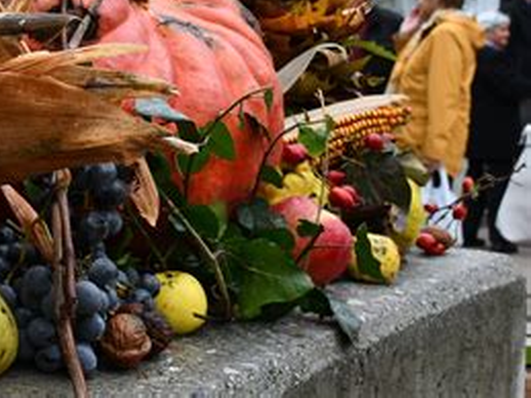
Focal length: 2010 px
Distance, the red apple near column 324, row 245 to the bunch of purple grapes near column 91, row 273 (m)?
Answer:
That's roughly 0.33 meters.
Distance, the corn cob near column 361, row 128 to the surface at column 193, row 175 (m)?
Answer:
That's roughly 0.39 meters.
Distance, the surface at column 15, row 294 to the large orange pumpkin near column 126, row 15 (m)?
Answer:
That's roughly 0.32 meters.
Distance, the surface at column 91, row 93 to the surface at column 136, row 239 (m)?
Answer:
That's roughly 0.24 meters.
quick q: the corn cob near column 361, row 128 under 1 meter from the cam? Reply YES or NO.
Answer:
NO.
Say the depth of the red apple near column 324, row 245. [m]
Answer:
The camera is 1.63 meters from the red apple near column 324, row 245.
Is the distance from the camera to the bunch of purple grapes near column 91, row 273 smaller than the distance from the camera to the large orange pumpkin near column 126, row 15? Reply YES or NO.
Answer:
YES.
